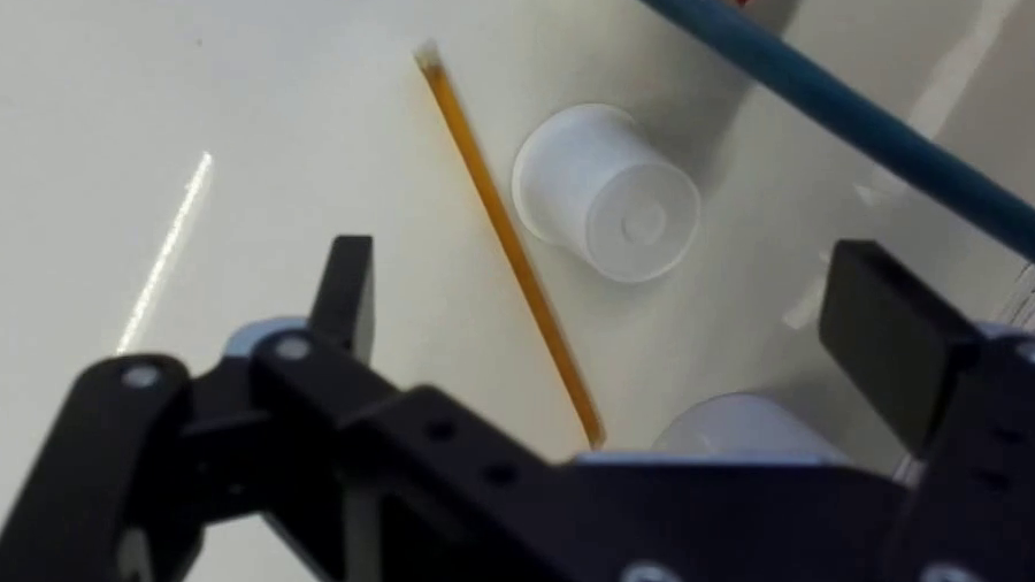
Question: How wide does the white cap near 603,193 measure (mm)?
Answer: 40 mm.

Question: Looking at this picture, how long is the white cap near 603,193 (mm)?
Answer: 61 mm.

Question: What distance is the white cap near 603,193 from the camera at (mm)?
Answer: 238 mm.

